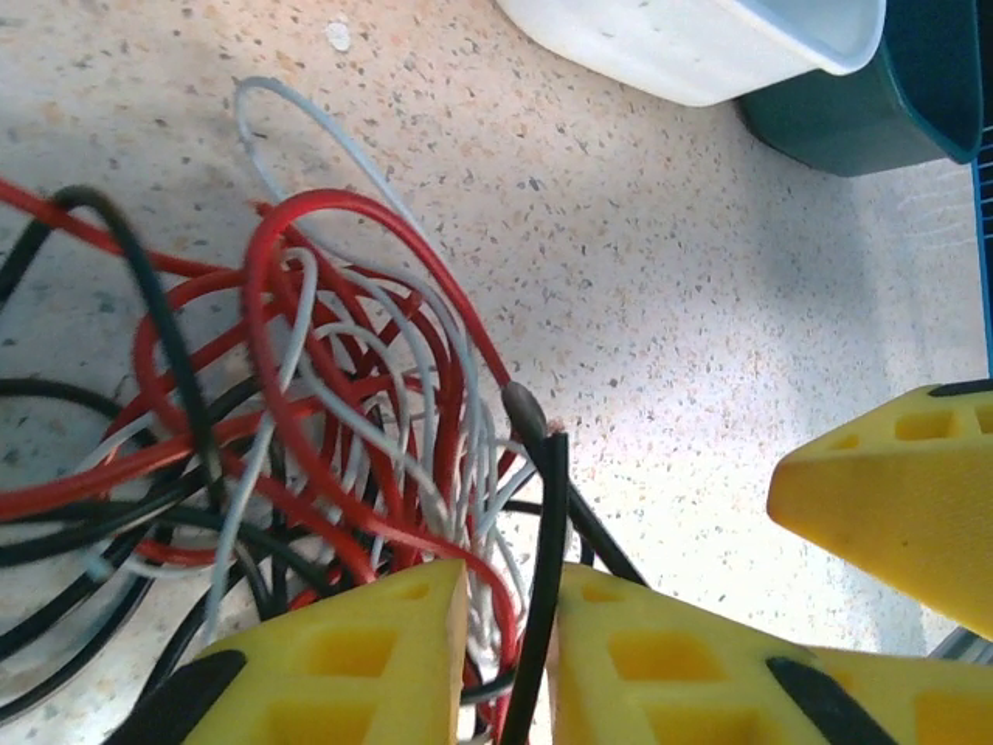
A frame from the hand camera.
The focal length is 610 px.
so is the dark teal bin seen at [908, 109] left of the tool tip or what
no

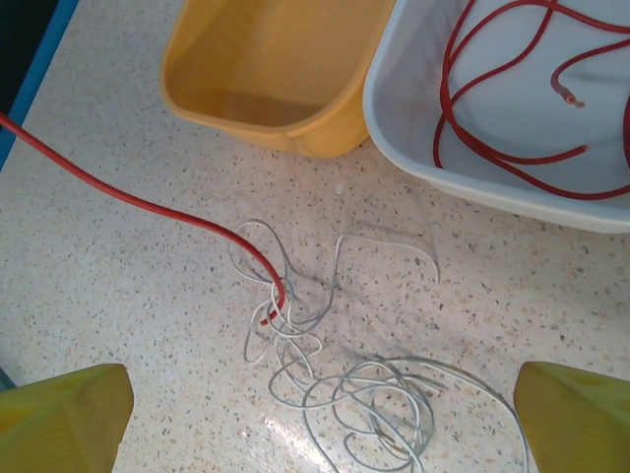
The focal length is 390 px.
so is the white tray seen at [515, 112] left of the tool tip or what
no

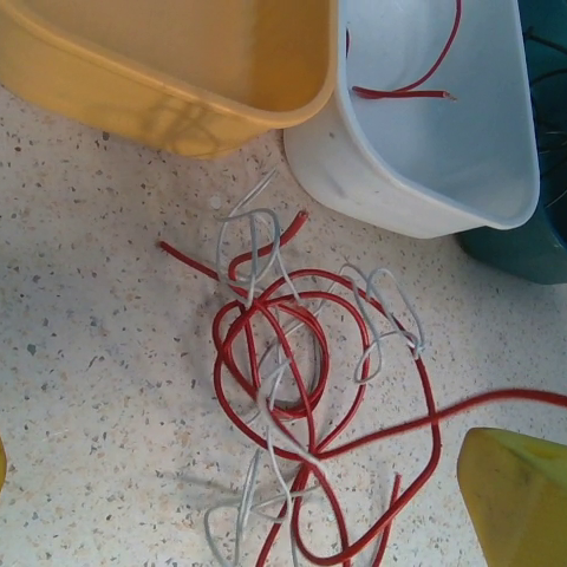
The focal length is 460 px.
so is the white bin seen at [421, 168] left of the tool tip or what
no

